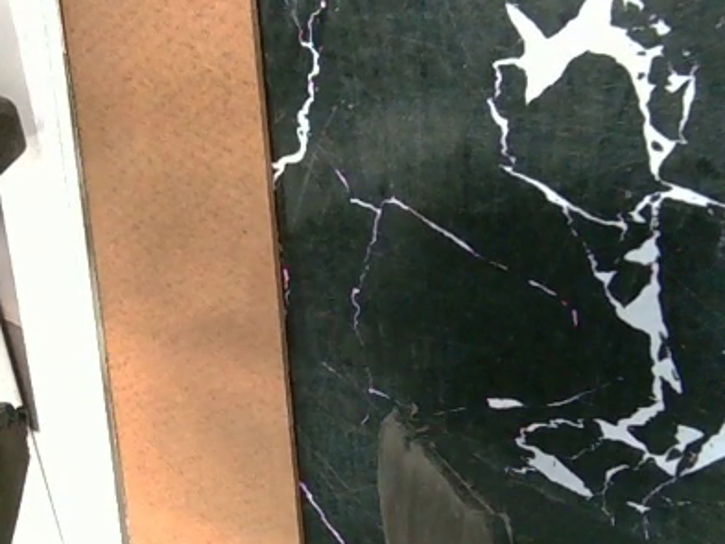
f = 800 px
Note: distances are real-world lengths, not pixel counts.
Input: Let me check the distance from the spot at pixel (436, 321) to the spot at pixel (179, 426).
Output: Looks like 7.3 centimetres.
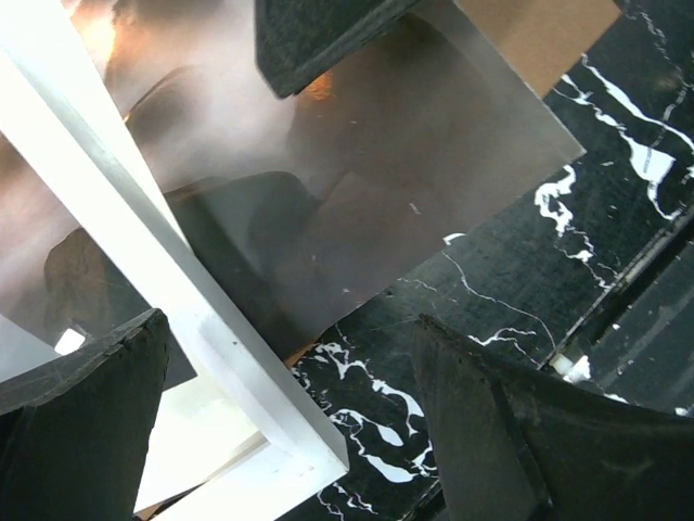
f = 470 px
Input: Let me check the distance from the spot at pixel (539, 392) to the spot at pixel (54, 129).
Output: Looks like 16.4 centimetres.
